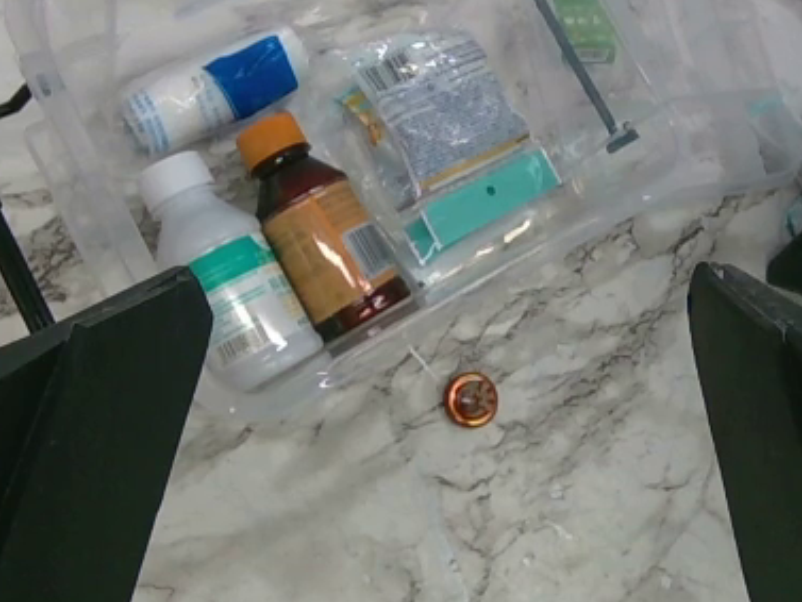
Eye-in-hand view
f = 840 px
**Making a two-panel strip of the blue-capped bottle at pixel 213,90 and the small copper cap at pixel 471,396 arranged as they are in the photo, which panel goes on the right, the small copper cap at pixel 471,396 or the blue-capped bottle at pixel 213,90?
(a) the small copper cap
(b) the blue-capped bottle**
(a) the small copper cap

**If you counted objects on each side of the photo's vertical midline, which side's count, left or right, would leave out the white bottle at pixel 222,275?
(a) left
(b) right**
(b) right

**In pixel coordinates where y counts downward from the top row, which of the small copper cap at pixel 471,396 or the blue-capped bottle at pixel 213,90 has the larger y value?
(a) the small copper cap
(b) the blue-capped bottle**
(a) the small copper cap

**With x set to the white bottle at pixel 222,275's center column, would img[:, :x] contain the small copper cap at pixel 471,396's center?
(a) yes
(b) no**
(b) no

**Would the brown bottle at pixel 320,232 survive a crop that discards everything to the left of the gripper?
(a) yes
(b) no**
(b) no

